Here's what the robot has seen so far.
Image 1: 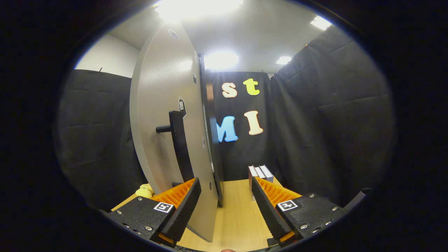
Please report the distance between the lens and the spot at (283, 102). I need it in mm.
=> 969 millimeters
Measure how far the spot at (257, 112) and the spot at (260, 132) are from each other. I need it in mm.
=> 243 millimeters
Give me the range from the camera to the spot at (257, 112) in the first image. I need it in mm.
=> 1135 millimeters
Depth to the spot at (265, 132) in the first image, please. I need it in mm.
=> 1104 millimeters
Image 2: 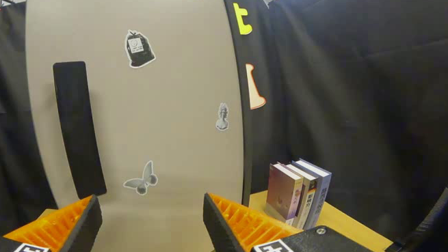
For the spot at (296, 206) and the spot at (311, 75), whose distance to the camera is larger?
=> The spot at (311, 75)
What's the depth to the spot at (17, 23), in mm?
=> 598 millimeters
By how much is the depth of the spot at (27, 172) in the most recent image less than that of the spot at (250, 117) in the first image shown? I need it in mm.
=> 463 millimeters
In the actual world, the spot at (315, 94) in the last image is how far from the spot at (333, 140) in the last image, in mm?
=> 274 millimeters
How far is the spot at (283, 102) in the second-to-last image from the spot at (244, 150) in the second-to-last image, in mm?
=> 664 millimeters
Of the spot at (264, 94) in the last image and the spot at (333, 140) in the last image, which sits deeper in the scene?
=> The spot at (264, 94) in the last image
